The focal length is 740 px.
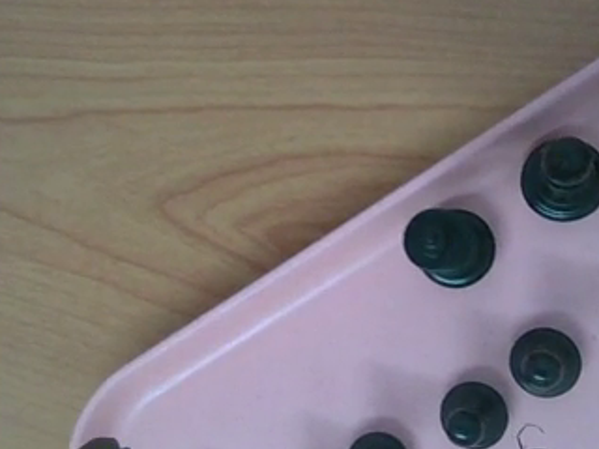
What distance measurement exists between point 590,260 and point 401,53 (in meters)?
0.070

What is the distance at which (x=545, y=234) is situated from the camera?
171mm

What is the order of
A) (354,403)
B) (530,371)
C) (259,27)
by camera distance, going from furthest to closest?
(259,27)
(354,403)
(530,371)

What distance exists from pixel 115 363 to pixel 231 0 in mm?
108

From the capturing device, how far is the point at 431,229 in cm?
14.6

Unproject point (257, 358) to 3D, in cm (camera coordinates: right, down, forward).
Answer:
(-1.1, 3.5, 19.3)

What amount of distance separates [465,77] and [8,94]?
0.141 metres

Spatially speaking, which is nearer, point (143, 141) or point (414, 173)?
point (414, 173)

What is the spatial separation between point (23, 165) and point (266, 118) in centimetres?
8.1

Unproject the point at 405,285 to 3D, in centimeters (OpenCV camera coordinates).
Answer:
(2.6, 1.5, 18.1)

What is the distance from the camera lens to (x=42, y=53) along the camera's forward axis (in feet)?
0.749

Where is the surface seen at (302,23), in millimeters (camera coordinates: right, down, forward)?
(1, -55, 200)

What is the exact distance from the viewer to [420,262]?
14.9 cm

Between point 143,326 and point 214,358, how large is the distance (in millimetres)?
25

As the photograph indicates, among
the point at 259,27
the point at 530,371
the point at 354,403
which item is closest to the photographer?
the point at 530,371

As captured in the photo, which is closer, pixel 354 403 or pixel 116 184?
pixel 354 403

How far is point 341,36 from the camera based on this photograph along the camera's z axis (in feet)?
0.642

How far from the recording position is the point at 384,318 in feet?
0.598

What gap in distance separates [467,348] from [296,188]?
0.061m

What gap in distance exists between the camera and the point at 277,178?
198 millimetres

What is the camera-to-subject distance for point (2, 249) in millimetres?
227

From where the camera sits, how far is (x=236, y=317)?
0.621ft
